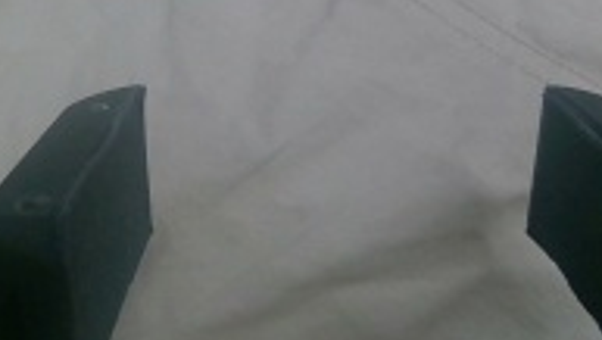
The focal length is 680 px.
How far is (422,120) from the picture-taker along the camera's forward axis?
0.465ft

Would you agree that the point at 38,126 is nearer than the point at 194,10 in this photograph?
Yes

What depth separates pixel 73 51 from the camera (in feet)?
0.498

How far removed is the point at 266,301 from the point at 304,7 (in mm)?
71

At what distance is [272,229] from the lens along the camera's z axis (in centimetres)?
13.1

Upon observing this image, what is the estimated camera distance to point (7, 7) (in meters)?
0.157

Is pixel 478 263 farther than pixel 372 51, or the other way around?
pixel 372 51

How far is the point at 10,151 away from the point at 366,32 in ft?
0.266

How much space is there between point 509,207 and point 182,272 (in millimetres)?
63

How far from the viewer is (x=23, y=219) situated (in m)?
0.068

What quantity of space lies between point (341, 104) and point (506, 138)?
3.4 cm

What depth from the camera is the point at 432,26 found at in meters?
0.155

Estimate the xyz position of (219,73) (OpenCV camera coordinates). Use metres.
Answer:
(-0.018, -0.022, 0.150)

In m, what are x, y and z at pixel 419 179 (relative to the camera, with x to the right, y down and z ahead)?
(0.023, 0.002, 0.135)

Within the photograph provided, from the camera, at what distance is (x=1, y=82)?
0.483 feet

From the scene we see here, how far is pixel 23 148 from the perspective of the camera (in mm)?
134

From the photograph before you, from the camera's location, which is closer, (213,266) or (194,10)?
(213,266)

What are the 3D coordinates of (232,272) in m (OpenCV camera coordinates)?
(-0.013, 0.018, 0.127)

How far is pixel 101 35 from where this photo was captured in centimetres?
15.4

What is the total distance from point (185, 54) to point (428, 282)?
73 millimetres

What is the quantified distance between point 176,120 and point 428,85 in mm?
55
